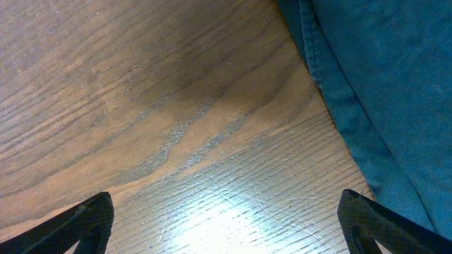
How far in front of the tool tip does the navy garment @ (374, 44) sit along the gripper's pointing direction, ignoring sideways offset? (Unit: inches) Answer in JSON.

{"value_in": 3.6}

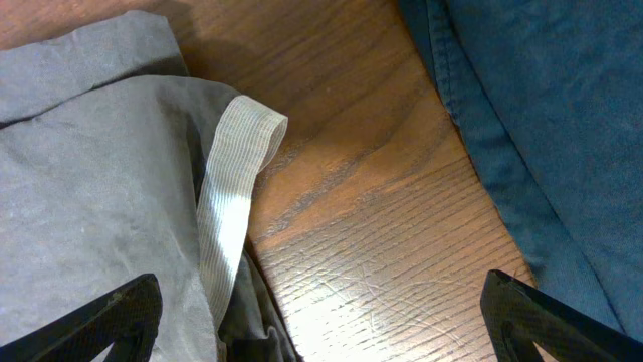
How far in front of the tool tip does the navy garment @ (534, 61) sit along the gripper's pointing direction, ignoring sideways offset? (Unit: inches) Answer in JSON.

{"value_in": 3.6}

